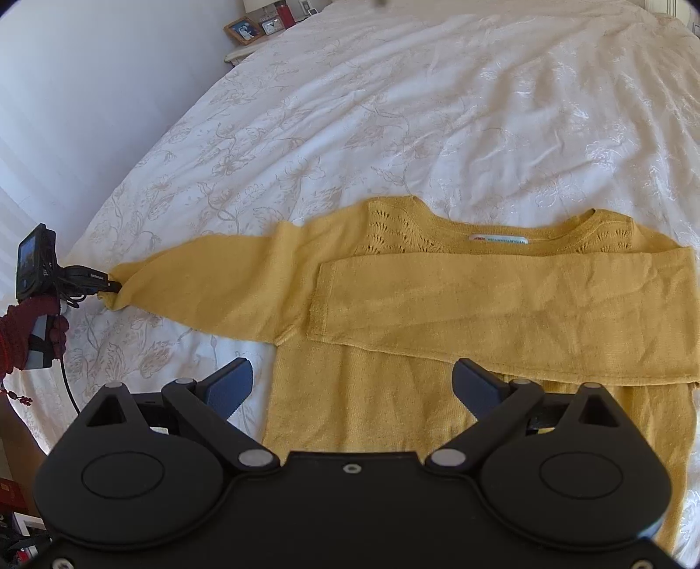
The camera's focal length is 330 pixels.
more remote of point [508, 179] and the mustard yellow knit sweater seen at [438, 315]	point [508, 179]
camera depth of the white bedspread seen at [393, 109] (centimetres)	44
viewer distance to point [223, 401] (centimetres)	10
deeper object, point [302, 403] vs point [102, 153]	point [102, 153]
point [126, 300]/point [288, 394] closer to camera	point [288, 394]
point [102, 153] to the white bedspread seen at [393, 109] straight line (centimetres)	130
range to point [291, 418] (centimetres)	27
